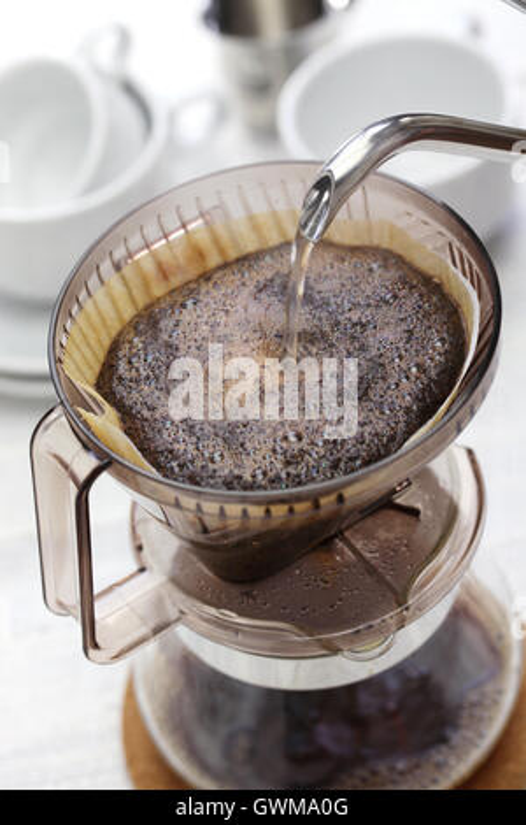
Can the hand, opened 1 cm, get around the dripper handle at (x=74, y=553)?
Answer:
no
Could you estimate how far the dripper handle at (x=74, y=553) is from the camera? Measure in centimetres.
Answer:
46.7 cm
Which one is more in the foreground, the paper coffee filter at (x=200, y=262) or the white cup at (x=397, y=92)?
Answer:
the paper coffee filter
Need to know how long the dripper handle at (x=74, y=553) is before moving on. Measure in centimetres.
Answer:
6.3 cm
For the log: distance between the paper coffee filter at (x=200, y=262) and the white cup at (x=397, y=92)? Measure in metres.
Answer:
0.273 m
